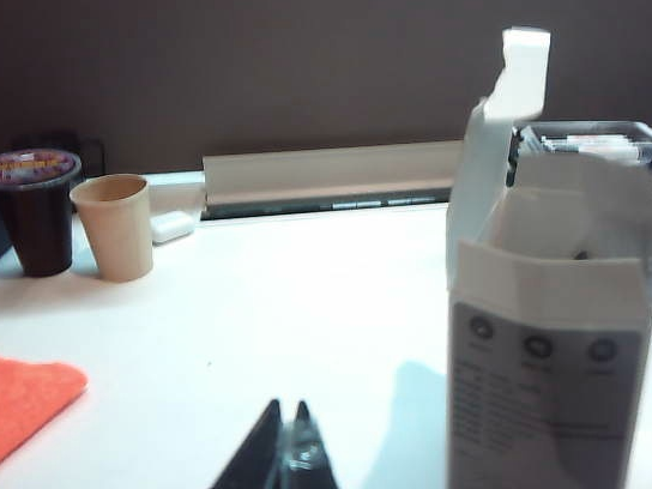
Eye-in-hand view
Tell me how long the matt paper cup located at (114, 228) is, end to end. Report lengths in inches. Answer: About 4.5 inches.
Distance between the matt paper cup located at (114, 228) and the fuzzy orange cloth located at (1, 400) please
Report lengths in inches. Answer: About 7.4 inches.
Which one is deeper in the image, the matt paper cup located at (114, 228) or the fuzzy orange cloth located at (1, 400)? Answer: The matt paper cup.
